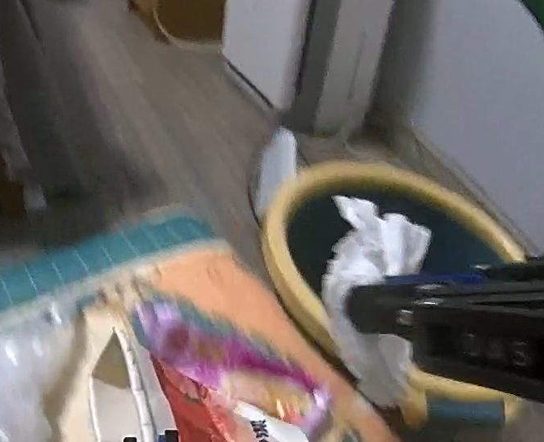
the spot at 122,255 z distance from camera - 35 cm
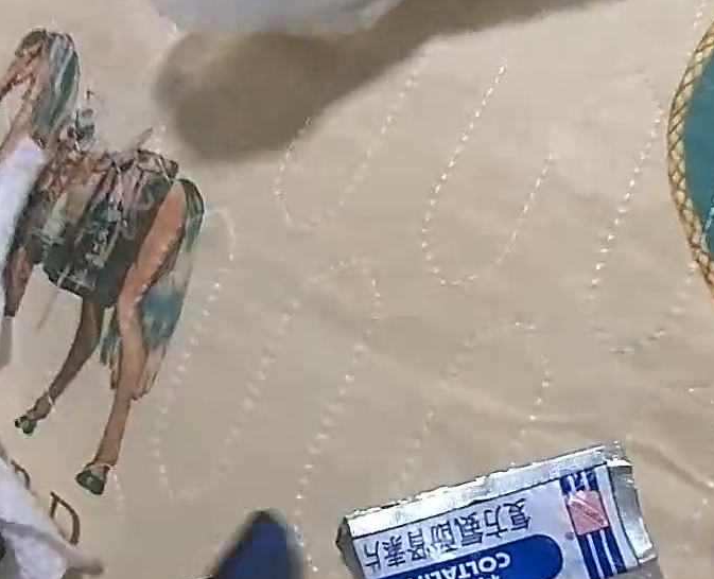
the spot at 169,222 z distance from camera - 16 cm
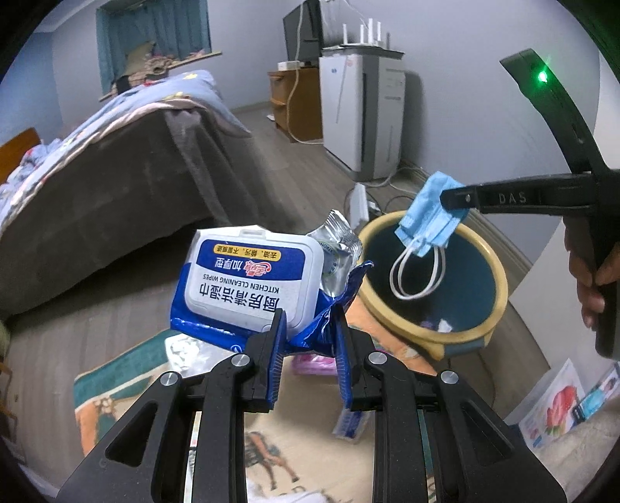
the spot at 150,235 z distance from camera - 60 cm
